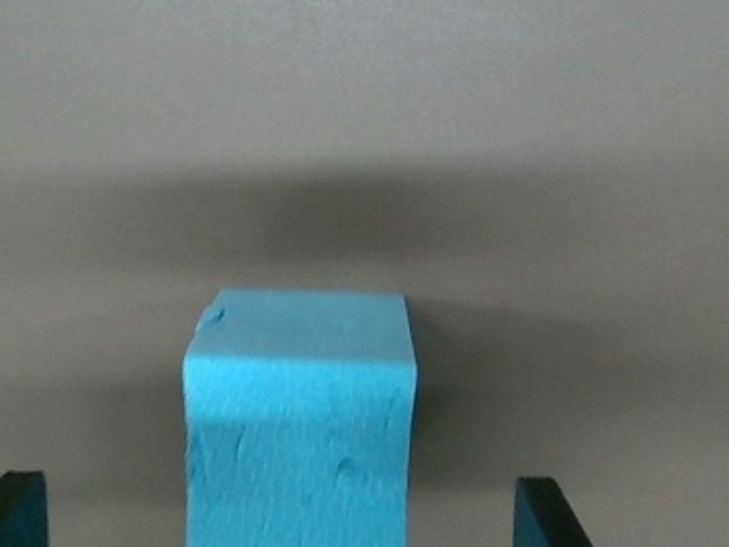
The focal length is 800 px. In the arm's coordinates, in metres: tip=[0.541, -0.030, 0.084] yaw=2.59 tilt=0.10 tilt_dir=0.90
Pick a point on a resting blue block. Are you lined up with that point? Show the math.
Resting blue block: at (297, 380)
Where the gripper would land: (294, 418)
Error right in the image ≈ 0.001 m
Error up in the image ≈ 0.010 m
Image right, in the arm's axes = (cos(yaw), sin(yaw)) = (cos(2.59), sin(2.59)) = (-0.852, 0.524)
Image up, in the arm's axes = (-sin(yaw), cos(yaw)) = (-0.524, -0.852)
Move = error right * image right + error up * image up = 0.001 * (-0.852, 0.524) + 0.010 * (-0.524, -0.852) = (-0.006, -0.008) m
Goal = tip + move = (0.541, -0.030) + (-0.006, -0.008) = (0.535, -0.038) m
Length of the move = sqrt((-0.006)^2 + (-0.008)^2) = 0.010 m
Lined up (within 0.02 m)? 0.010 < 0.02, so yes
